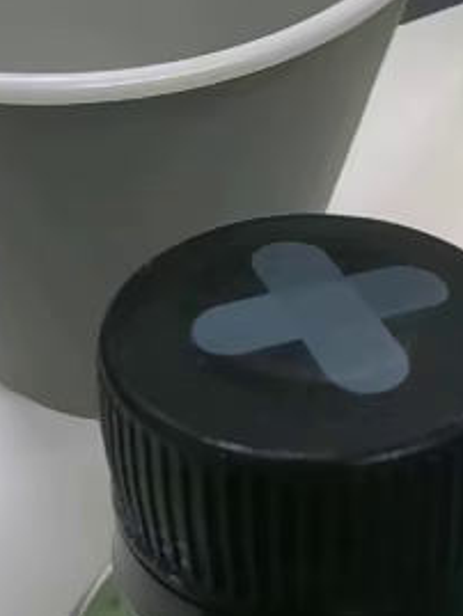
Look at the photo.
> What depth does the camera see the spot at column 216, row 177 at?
22.8 centimetres.
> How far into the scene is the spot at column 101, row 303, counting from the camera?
28.4 centimetres.
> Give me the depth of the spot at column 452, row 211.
45.1 centimetres.
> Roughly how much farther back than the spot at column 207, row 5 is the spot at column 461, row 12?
12.9 centimetres.
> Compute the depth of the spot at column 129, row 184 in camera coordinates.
22.1 centimetres.
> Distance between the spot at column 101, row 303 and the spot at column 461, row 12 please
33.6 centimetres.
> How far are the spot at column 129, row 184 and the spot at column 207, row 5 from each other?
19.6 centimetres.
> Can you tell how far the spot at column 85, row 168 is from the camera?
21.2 centimetres.
